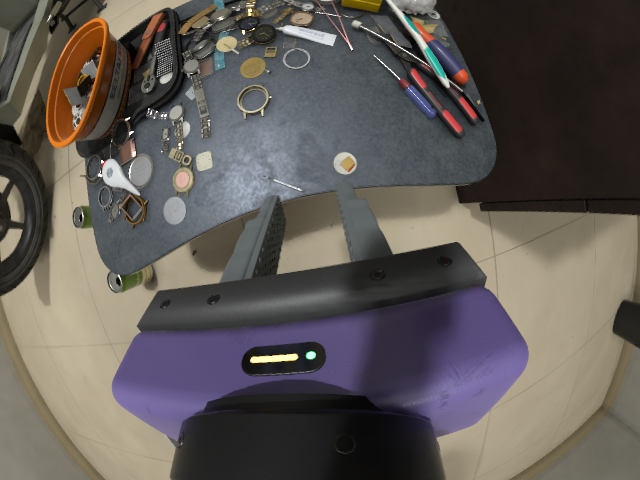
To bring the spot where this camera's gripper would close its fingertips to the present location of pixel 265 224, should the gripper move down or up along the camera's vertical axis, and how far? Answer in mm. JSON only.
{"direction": "down", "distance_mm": 18}

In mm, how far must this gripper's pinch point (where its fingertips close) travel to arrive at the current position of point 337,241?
377

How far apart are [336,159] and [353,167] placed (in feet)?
0.068

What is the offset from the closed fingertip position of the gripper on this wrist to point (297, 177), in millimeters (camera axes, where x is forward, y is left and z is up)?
(91, 18, 43)

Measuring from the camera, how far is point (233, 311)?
6.7cm

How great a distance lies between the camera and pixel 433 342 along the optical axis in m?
0.046

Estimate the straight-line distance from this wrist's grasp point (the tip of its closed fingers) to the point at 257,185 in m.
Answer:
0.117

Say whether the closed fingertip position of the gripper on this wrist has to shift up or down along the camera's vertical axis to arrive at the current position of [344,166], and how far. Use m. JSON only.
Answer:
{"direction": "up", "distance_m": 0.055}

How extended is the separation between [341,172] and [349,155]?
0.86 inches

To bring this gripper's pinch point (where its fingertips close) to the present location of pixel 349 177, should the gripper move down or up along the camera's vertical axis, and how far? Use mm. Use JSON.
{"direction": "up", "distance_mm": 43}

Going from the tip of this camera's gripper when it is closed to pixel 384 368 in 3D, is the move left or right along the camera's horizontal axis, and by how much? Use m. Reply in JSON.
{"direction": "right", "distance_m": 0.020}

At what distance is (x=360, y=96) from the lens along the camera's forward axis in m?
0.265

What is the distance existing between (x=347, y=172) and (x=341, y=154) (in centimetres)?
2.2

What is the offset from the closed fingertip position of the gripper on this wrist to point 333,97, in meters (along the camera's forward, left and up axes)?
(0.082, -0.023, 0.141)

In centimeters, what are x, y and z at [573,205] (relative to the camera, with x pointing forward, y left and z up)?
(21.9, -34.7, 4.7)

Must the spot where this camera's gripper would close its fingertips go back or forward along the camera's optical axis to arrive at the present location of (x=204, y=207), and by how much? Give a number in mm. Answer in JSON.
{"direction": "forward", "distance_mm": 93}

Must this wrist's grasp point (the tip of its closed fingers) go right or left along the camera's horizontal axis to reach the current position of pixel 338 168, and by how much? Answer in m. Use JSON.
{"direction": "right", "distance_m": 0.028}

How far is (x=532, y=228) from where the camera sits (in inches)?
21.96

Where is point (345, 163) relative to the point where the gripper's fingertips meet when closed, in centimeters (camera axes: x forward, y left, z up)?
(8.7, -3.5, 5.8)

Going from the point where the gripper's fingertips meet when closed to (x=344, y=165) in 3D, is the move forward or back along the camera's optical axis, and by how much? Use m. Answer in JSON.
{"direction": "forward", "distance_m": 0.087}
